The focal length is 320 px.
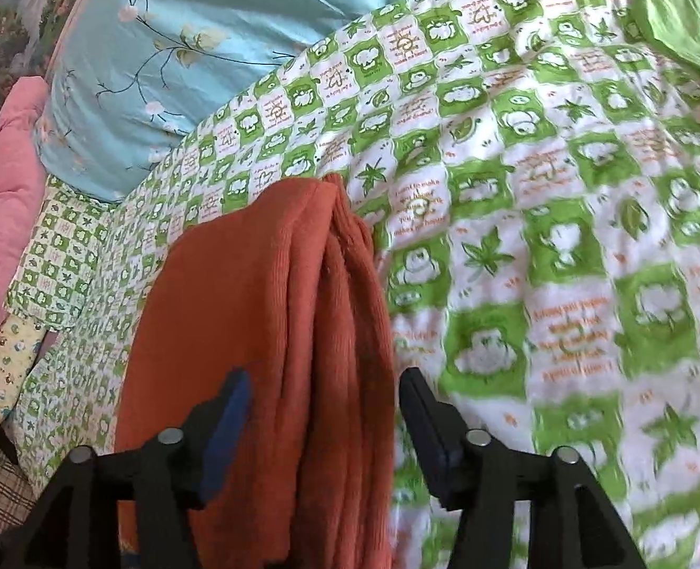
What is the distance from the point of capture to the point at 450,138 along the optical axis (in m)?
0.19

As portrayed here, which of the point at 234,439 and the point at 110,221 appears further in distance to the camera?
the point at 110,221

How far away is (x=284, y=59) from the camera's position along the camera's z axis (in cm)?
30.7

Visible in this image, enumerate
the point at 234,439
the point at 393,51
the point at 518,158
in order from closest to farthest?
the point at 234,439 < the point at 518,158 < the point at 393,51

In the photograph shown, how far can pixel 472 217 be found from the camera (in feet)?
0.53

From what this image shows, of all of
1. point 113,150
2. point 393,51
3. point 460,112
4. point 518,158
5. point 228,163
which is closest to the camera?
point 518,158

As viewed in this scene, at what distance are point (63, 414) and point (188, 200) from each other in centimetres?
43.4

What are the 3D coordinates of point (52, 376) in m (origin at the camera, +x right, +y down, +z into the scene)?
(-0.638, 0.197, 0.460)

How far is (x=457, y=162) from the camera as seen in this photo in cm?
17.9

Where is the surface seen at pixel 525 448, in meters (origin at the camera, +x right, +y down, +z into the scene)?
(0.065, 0.058, 0.095)

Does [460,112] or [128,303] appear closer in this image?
[460,112]

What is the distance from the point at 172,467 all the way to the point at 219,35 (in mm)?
415

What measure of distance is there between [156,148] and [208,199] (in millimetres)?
238

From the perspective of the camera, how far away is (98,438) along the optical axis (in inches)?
10.85

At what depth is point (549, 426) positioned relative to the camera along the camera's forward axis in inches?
3.69

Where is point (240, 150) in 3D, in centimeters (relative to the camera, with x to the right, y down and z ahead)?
(-12.4, -15.7, 34.0)

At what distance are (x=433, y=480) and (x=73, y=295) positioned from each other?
79.3cm

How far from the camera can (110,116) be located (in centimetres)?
36.7

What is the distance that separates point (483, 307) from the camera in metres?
0.14

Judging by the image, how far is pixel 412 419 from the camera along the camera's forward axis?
0.314 ft

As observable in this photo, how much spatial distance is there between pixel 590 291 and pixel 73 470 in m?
0.18

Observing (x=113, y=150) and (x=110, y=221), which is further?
(x=110, y=221)

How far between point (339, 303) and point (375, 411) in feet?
0.16
